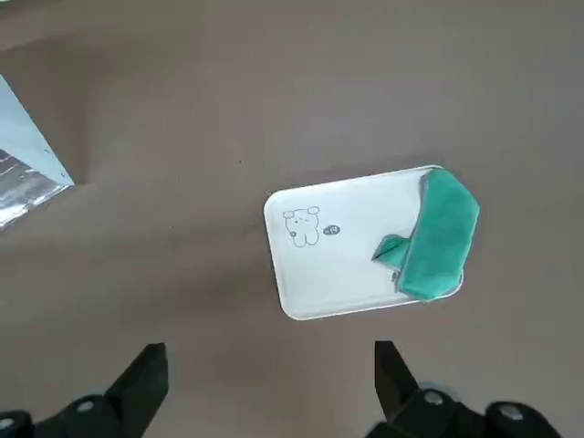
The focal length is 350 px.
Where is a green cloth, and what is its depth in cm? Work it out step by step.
Position in the image: (429, 259)
Opposite edges: (402, 291), (468, 189)
Apparent size = sqrt((468 - 402)**2 + (291 - 189)**2) = 121 px
Actual size ~ 19.3 cm
Depth = focal length * actual size / apparent size = 350 * 19.3 / 121 = 55.8 cm
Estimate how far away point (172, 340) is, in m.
0.61
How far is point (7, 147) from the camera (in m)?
0.47
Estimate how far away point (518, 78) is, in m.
0.55
